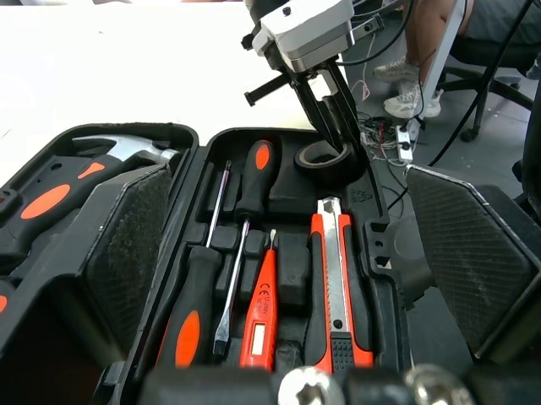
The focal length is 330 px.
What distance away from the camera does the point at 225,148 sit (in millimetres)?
297

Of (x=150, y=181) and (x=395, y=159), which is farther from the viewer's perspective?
(x=395, y=159)

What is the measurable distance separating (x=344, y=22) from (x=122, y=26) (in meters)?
0.570

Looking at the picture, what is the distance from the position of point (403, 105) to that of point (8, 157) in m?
1.324

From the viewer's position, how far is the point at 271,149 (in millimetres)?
283

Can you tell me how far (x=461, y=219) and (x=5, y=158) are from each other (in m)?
0.417

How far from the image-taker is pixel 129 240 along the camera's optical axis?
0.069 metres

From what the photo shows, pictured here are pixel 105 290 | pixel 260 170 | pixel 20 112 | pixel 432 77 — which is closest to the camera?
pixel 105 290

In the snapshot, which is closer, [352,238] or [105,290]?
[105,290]

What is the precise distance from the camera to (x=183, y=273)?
211 millimetres

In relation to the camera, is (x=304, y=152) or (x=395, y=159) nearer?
(x=304, y=152)

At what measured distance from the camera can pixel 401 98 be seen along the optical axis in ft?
4.496

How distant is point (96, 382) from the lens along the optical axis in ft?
0.214

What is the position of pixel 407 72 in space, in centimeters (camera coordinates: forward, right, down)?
(138.8, 56.9, -54.2)

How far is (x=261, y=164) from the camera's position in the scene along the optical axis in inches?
10.58

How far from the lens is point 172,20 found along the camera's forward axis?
0.620 m

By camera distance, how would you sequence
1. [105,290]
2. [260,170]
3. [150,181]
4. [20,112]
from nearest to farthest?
[105,290], [150,181], [260,170], [20,112]

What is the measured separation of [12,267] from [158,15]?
0.593 metres

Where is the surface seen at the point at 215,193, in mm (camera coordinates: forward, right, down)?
(261, -44, -6)

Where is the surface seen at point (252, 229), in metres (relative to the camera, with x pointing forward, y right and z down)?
(0.244, -0.014, 0.020)

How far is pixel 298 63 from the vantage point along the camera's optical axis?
209 mm

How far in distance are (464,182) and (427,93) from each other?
1348 millimetres
